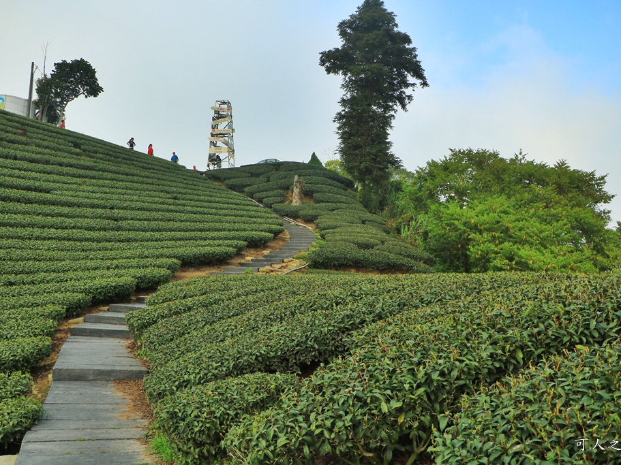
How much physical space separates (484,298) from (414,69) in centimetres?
2673

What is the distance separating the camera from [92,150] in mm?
24812

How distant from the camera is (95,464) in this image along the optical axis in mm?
4077

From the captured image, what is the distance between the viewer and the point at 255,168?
33521 millimetres

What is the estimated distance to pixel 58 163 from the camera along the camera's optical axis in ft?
67.6

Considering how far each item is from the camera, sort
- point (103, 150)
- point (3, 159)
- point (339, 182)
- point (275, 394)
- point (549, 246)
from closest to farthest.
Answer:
point (275, 394)
point (549, 246)
point (3, 159)
point (103, 150)
point (339, 182)

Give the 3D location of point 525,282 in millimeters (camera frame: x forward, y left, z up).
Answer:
(5363, -2293, -539)

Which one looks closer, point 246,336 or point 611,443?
point 611,443

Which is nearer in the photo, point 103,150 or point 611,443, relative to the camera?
point 611,443

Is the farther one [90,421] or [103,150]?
[103,150]

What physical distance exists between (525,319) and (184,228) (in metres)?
14.8

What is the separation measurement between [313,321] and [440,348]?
77.2 inches

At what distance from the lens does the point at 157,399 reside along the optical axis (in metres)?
5.30

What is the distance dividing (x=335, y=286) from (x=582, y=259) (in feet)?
31.8

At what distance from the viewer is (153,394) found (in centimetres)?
536

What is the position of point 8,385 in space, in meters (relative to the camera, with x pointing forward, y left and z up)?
(5.68, 3.46, -1.75)

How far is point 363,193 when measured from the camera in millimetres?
28444

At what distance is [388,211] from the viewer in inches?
1096

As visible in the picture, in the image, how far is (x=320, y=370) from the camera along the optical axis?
13.9ft

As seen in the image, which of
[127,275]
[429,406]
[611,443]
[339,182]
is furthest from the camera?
[339,182]

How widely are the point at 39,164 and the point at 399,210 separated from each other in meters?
17.4

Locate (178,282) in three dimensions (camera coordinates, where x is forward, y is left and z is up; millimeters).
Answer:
(11348, 3014, -1134)

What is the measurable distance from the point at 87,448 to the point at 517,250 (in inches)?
480
